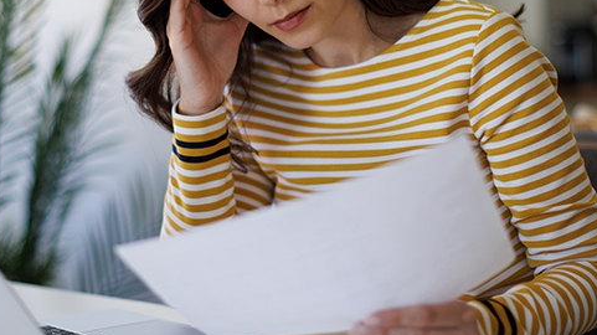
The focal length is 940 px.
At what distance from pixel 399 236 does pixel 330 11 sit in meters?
0.61

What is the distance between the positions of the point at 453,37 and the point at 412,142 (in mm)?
144

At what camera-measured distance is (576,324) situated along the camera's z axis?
3.16 ft

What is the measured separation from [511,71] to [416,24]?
0.64 ft

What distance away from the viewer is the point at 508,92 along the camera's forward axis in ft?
3.64

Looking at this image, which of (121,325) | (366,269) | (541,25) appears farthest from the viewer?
(541,25)

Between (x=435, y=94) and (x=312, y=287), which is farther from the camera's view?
(x=435, y=94)

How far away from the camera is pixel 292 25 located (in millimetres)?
1191

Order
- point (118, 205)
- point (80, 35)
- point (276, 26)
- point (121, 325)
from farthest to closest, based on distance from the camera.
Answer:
point (118, 205), point (80, 35), point (276, 26), point (121, 325)

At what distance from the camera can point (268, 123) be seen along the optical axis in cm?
134

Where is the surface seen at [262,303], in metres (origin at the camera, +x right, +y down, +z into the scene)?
(-0.03, 0.11, 0.73)

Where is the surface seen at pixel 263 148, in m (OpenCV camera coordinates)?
(-0.05, -0.03, 1.34)

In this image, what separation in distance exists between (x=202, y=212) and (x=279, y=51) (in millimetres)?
273

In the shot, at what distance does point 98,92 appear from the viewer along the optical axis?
3269 mm

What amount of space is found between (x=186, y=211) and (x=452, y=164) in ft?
2.31

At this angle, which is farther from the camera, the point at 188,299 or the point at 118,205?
the point at 118,205

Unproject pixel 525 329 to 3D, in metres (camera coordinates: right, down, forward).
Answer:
(0.22, 0.15, 0.89)

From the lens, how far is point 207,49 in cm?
133

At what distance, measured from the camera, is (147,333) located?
97cm

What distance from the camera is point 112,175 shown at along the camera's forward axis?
3.38m

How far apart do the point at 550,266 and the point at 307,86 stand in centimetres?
44

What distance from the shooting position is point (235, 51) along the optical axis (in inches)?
52.6

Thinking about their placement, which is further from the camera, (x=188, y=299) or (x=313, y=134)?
(x=313, y=134)
